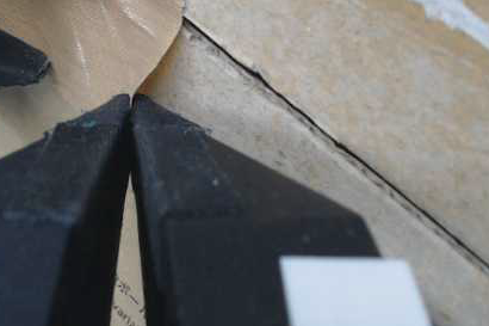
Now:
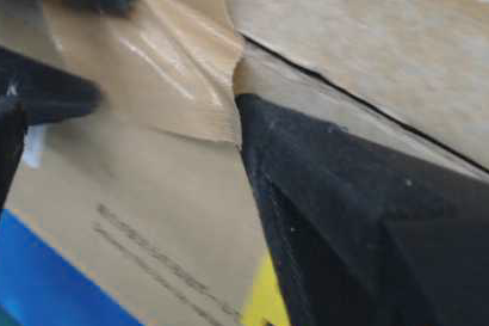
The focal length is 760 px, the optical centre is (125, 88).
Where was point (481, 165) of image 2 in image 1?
[410, 199]
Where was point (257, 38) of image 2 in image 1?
[202, 27]
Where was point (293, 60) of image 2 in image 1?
[236, 56]
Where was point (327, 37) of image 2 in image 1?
[270, 36]
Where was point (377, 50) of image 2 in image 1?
[318, 57]
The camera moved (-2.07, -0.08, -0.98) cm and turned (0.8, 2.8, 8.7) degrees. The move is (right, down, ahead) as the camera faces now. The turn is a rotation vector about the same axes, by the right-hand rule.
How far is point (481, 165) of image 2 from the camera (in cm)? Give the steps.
In image 1: (410, 199)
Lens distortion: small
Without the rotation = (410, 199) rotated by (-0.8, -2.8, -8.7) degrees = (383, 167)
Shift in x = 383 − 481 = -98 px
Pixels from centre = 383 − 125 = 258 px
Depth = (focal length × move right − pixels from centre × move ahead) ÷ shift = (760 × (-2.07) − 258 × (-0.98)) ÷ (-98) = (-1573.2 − (-252.84)) ÷ (-98) = -1320.36 ÷ (-98) = 13.5 cm
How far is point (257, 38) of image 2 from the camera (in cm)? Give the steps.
In image 1: (202, 27)
Lens distortion: small
Without the rotation = (202, 27) rotated by (-0.8, -2.8, -8.7) degrees = (155, 30)
Shift in x = 155 − 257 = -102 px
Pixels from centre = 155 − 125 = 30 px
Depth = (focal length × move right − pixels from centre × move ahead) ÷ shift = (760 × (-2.07) − 30 × (-0.98)) ÷ (-102) = (-1573.2 − (-29.4)) ÷ (-102) = -1543.8 ÷ (-102) = 15.1 cm
